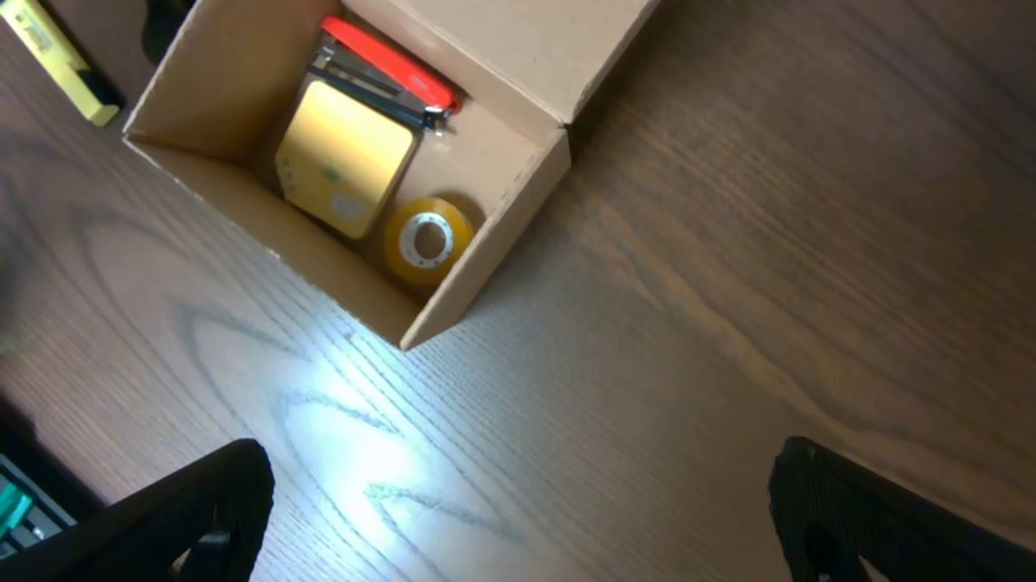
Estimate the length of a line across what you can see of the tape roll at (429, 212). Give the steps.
Real size ~ 5.6 cm
Edges: (399, 274), (450, 204)
Apparent size = sqrt((450 - 399)**2 + (274 - 204)**2) = 87 px
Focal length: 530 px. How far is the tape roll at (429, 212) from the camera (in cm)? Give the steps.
Depth = focal length * real size / apparent size = 530 * 5.6 / 87 = 34.1 cm
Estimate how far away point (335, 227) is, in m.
0.349
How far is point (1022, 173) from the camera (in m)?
0.303
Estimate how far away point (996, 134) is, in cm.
30.3
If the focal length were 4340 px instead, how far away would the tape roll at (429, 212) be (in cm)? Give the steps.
Depth = focal length * real size / apparent size = 4340 * 5.6 / 87 = 279.4 cm
